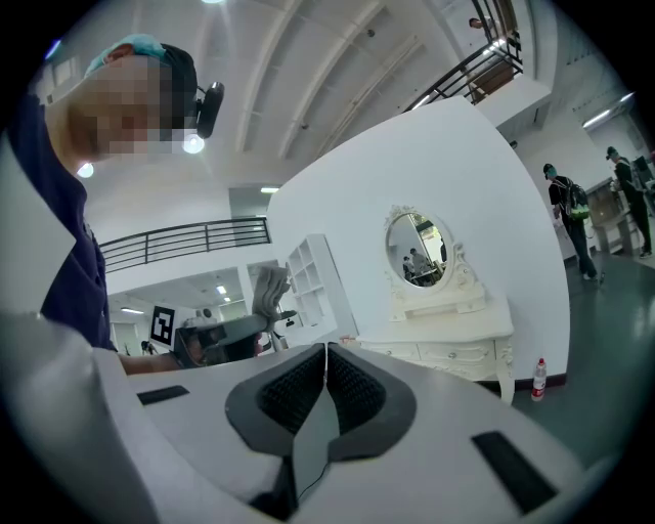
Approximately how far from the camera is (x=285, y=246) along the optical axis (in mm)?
3115

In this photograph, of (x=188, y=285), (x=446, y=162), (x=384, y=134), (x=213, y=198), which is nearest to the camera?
(x=446, y=162)

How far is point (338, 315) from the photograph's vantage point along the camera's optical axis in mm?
1745

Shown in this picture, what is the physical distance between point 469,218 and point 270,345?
9.914 feet

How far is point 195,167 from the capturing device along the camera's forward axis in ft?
10.439

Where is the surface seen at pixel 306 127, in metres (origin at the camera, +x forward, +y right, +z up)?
(3.616, -0.614, 4.117)

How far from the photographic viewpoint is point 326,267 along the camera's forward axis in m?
1.864

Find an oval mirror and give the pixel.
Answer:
(416, 248)

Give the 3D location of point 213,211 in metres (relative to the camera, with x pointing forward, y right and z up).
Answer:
(3.544, -3.121, 1.536)

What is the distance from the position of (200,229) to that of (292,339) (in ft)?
11.578

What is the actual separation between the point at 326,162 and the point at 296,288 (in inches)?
71.44

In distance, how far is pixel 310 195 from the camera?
2063 mm

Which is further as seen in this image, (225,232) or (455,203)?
(225,232)

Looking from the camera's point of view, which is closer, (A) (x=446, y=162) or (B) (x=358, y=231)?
(A) (x=446, y=162)

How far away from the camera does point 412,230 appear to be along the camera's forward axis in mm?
1060

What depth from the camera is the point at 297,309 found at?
9.430ft

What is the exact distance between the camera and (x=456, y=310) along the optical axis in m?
0.782

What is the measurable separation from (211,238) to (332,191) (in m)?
3.319
